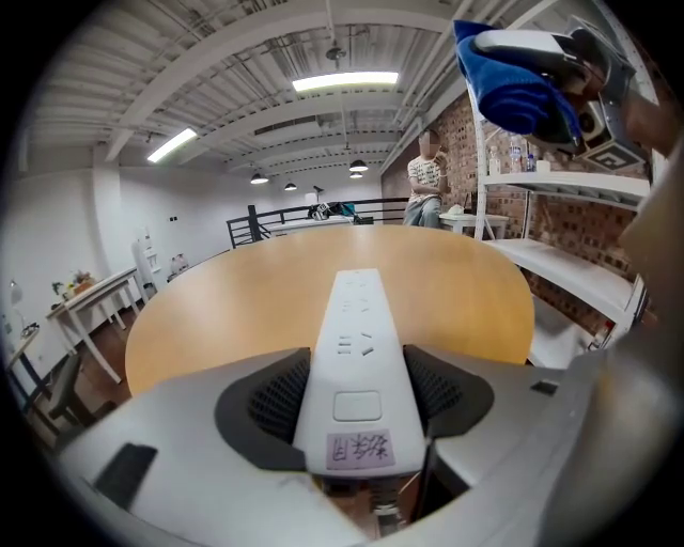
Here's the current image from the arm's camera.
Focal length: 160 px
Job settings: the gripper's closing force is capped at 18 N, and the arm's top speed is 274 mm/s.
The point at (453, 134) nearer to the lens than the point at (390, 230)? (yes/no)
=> no
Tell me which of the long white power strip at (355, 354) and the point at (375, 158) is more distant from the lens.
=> point at (375, 158)
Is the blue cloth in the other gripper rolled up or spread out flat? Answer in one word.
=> Rolled
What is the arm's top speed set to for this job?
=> The arm's top speed is set to 274 mm/s.
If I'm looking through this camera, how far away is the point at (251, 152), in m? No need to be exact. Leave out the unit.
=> 3.2
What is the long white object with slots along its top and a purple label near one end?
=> A power strip
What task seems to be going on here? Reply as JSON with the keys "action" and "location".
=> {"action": "holding an object in each of two grippers", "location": "at a round wooden table"}
